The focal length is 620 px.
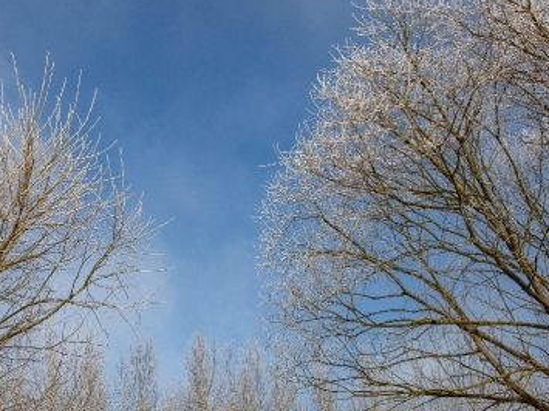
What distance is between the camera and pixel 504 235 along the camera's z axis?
4.58 m

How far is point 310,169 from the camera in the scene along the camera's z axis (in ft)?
17.6

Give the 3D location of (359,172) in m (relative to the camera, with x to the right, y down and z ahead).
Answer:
(0.64, -0.26, 5.09)

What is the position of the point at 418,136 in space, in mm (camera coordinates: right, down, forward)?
(1054, -512, 4957)

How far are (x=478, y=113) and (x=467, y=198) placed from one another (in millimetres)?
666

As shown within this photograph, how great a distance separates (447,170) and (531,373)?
5.01 ft

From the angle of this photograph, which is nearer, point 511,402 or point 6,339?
point 6,339

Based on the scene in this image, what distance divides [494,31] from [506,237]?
1436mm

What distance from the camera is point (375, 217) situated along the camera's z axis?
5244 mm

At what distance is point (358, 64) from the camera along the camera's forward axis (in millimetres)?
5265

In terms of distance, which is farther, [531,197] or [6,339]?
[531,197]

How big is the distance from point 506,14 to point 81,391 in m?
3.86

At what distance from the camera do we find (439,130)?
5034 millimetres

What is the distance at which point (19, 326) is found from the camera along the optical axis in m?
3.64

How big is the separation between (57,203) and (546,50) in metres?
3.31

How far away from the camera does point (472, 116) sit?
4861 millimetres

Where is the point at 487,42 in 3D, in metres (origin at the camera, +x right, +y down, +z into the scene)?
(1.46, -1.14, 4.71)

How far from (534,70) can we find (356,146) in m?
1.33

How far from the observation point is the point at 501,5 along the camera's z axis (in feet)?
14.9

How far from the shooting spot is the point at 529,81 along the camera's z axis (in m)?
4.51

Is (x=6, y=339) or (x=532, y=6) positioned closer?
(x=6, y=339)
